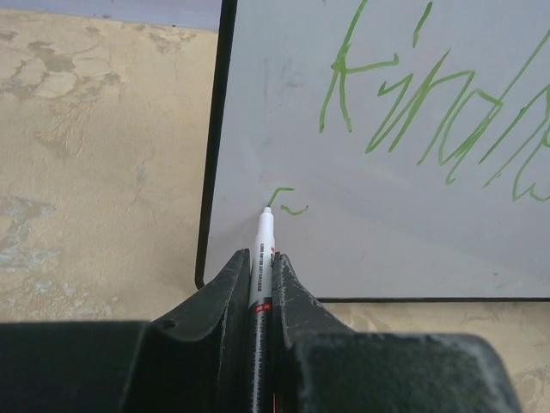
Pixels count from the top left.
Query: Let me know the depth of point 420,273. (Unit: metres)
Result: Estimated at 0.27 m.
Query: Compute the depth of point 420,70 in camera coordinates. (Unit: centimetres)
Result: Looks like 15 cm.
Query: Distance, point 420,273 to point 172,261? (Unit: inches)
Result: ~8 in
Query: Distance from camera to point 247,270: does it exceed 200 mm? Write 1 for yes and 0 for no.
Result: 0
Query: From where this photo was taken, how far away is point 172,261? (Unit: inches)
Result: The depth is 10 in.
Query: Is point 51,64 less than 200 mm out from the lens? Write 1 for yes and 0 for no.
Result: 0
